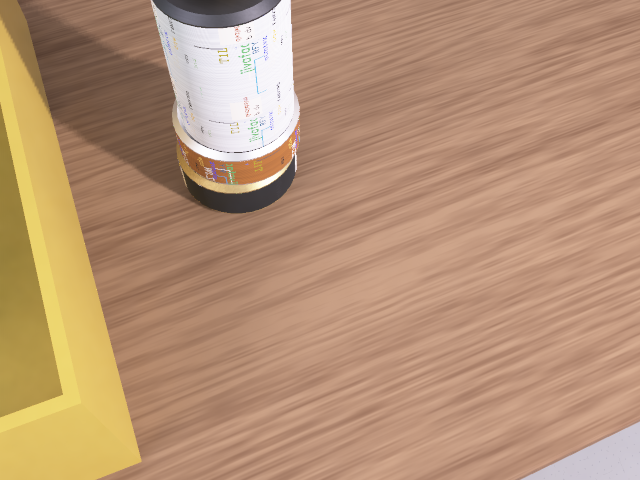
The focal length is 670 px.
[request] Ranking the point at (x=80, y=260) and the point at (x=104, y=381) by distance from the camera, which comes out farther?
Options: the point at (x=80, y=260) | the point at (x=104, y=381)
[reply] the point at (x=80, y=260)
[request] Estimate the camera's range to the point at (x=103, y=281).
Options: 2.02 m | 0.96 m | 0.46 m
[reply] 0.46 m
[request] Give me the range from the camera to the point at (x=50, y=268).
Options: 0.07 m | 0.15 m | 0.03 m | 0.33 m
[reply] 0.33 m
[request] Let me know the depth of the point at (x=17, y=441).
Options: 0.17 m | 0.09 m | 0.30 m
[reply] 0.30 m
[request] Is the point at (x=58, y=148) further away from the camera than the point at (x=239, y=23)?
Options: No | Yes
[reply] Yes
